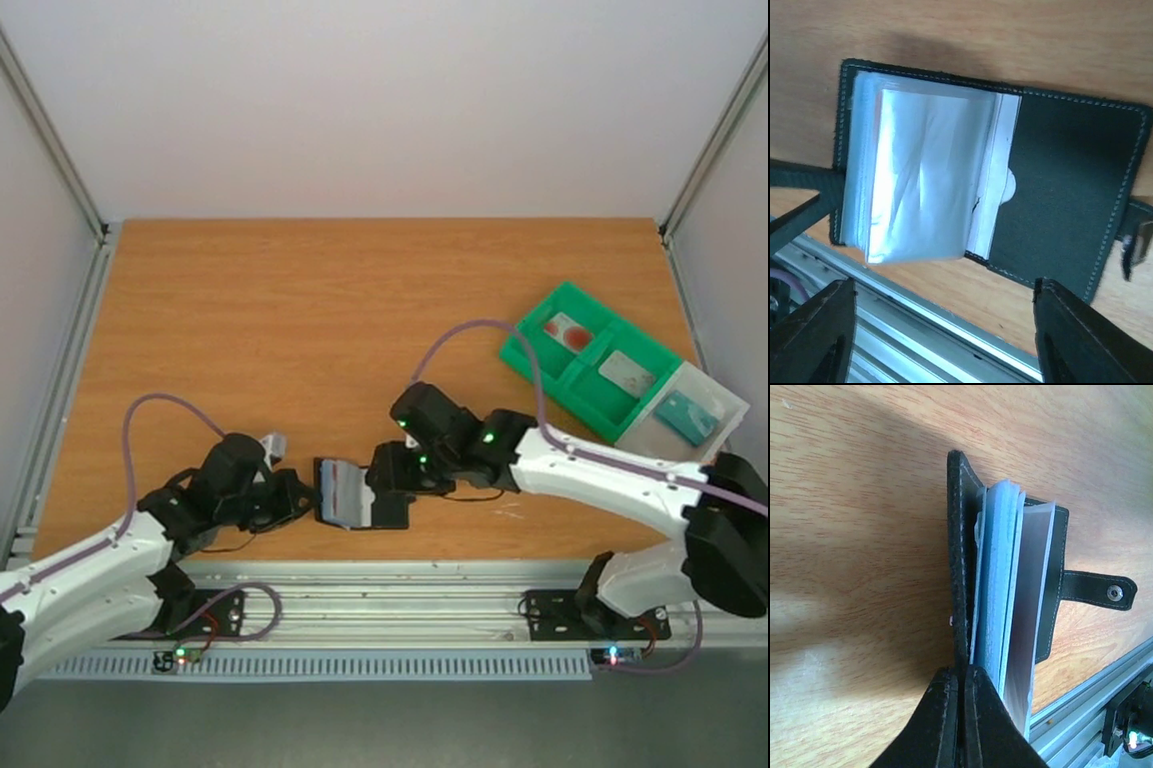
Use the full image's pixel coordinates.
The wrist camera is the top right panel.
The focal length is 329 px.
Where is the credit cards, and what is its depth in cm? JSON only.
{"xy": [929, 175], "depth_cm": 16.8}
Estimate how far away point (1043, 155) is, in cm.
16.3
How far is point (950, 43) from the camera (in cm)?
18.1
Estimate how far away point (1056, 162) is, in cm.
16.0
